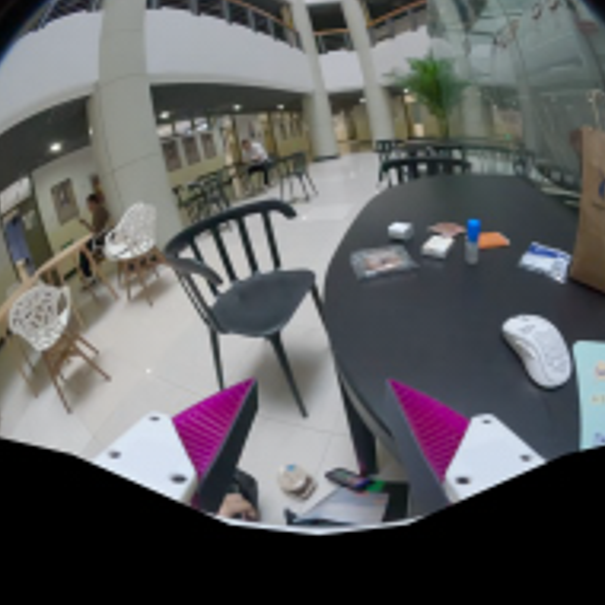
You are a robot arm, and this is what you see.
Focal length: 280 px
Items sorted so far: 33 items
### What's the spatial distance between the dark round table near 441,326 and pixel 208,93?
approx 584 cm

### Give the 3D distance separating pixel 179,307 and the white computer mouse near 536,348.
The distance is about 246 cm.

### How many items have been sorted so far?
33 items

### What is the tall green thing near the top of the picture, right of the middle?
A leafy plant

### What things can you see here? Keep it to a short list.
Table, chairs, computer mouse, small packets, brown bag, potted plant, pillars, people

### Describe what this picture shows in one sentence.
A gripper with two magenta-lined fingers is next to a dark table holding a few small items, in a bright indoor hall with chairs, pillars and a few people in the background.

